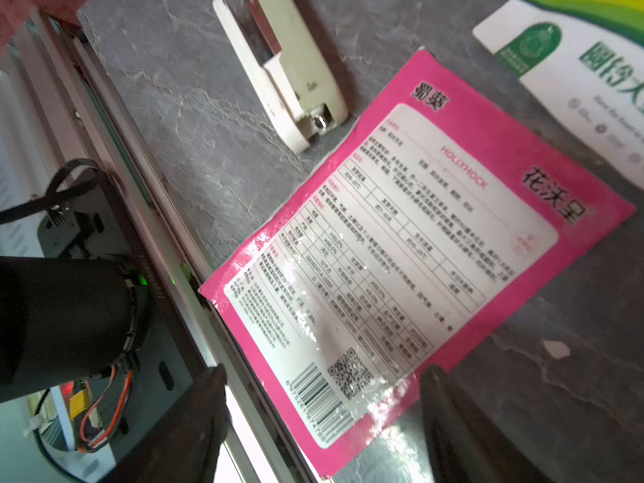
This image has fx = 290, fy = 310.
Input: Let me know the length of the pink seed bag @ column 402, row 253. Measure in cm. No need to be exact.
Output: 17
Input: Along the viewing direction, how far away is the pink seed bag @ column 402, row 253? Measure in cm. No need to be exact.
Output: 14
